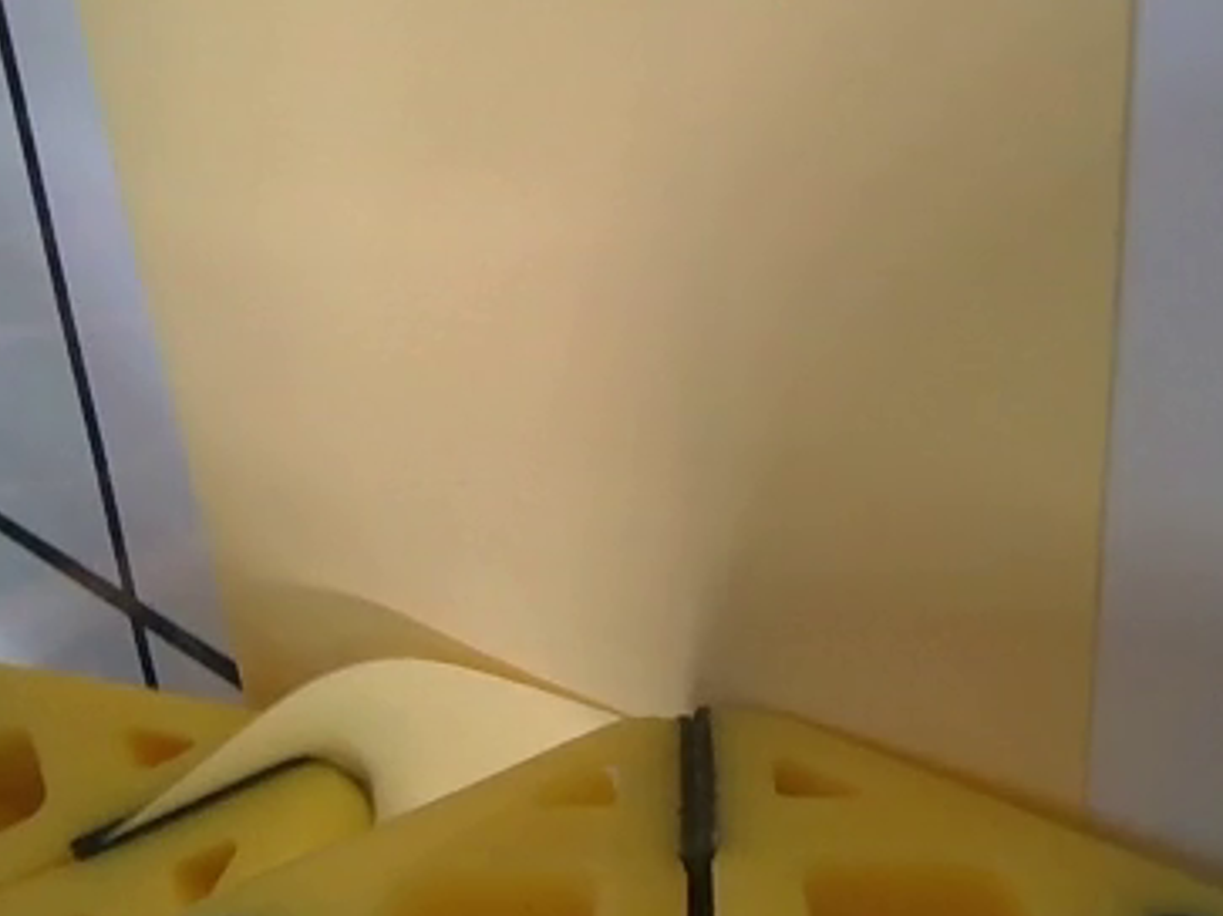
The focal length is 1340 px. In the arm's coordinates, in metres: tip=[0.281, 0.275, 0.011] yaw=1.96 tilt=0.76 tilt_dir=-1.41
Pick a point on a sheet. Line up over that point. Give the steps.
Sheet: at (608, 79)
Spot straight below the gripper: (723, 769)
Offset right in the picture ≈ -0.007 m
Offset up in the picture ≈ 0.049 m
Picture right, in the arm's axes = (cos(yaw), sin(yaw)) = (cos(1.96), sin(1.96)) = (-0.379, 0.925)
Picture up, in the arm's axes = (-sin(yaw), cos(yaw)) = (-0.925, -0.379)
Move = offset right × picture right + offset up × picture up = -0.007 × (-0.379, 0.925) + 0.049 × (-0.925, -0.379) = (-0.043, -0.025) m
Goal = tip + move = (0.281, 0.275) + (-0.043, -0.025) = (0.238, 0.250) m
Length of the move = √((-0.043)² + (-0.025)²) = 0.050 m
Lined up already (within 0.02 m)? 0.050 ≥ 0.02, so no
